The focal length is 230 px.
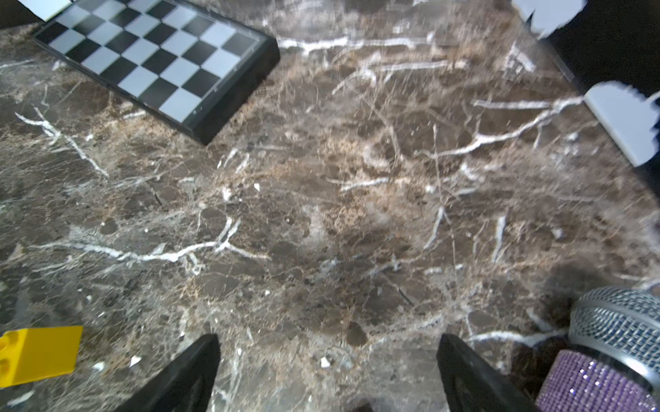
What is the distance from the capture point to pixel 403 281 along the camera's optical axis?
197 millimetres

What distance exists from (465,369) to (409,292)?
0.122m

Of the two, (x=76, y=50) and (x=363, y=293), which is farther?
(x=76, y=50)

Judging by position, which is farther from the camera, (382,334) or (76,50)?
(76,50)

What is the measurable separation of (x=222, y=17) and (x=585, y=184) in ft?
1.399

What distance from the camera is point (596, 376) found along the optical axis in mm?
137

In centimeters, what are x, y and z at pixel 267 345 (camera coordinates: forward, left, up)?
(18.4, 4.7, -9.9)

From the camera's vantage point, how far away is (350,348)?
0.181 meters

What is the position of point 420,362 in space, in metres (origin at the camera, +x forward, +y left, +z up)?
(0.176, -0.072, -0.107)

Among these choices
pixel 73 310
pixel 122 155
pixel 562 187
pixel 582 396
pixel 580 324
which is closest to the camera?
pixel 582 396

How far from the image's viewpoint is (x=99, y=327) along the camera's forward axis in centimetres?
19.3

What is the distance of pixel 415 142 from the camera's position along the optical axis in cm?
24.5

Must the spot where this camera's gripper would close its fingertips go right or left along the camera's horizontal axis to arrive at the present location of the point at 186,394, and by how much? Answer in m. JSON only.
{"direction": "left", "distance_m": 0.047}

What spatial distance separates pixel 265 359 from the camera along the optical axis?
0.181 meters

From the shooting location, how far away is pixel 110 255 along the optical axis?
0.704 feet

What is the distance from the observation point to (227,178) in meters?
0.239

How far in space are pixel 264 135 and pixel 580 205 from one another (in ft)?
1.033

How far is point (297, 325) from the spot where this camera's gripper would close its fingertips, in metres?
0.103

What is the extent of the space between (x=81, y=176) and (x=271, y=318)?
0.251 meters

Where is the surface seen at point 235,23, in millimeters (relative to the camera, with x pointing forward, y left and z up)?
(278, 109, 210)

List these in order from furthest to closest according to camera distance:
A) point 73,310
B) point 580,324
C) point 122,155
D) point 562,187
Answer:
point 122,155 → point 562,187 → point 73,310 → point 580,324

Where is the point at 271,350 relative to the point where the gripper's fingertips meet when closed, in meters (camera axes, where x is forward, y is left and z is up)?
(0.088, 0.044, -0.052)

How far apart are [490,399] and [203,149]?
0.283 meters

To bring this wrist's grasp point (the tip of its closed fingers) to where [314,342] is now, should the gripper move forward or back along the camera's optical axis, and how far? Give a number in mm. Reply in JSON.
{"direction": "forward", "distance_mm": 88}

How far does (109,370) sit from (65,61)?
0.335 meters

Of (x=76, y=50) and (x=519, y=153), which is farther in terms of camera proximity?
(x=76, y=50)

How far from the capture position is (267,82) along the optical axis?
28.3 centimetres
